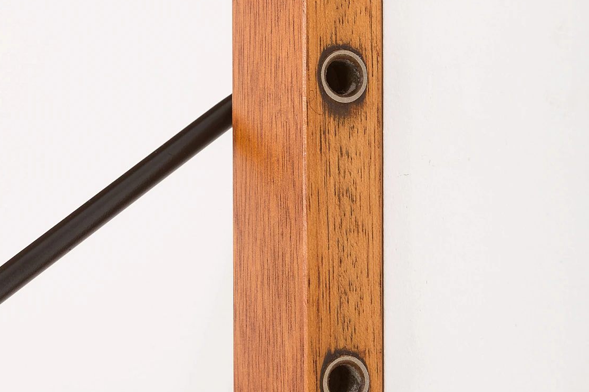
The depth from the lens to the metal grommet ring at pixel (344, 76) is 18.4 cm.
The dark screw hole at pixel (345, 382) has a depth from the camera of 18.5 cm.
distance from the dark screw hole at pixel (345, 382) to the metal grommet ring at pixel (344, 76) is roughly 5.7 cm
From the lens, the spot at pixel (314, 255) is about 17.7 cm away.
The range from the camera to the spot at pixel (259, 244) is 19.4 cm.
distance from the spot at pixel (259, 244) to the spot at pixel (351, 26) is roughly 4.5 cm
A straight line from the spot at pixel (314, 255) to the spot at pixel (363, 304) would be 1.4 cm long.
